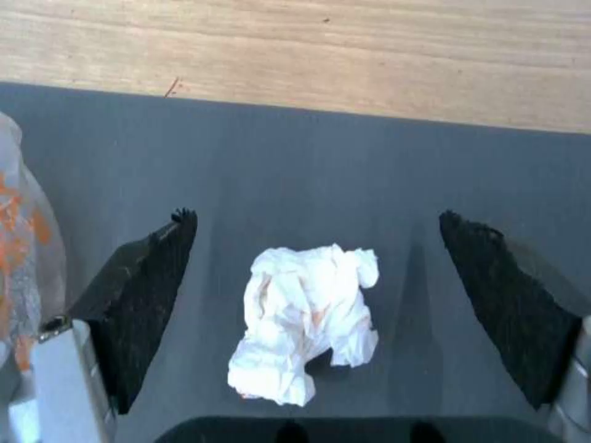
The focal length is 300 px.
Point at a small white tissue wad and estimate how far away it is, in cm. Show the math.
Location: (307, 319)
Opposite edges: (243, 315), (377, 334)
Apparent size = √((377 − 243)² + (334 − 315)²) = 135 px
True size ≈ 4.7 cm
Distance = focal length × true size ÷ apparent size = 300 × 4.7 ÷ 135 = 10.4 cm
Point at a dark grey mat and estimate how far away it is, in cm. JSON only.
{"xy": [307, 160], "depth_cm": 14.4}
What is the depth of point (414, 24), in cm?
17.9
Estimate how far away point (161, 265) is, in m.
0.094
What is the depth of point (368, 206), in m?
0.137
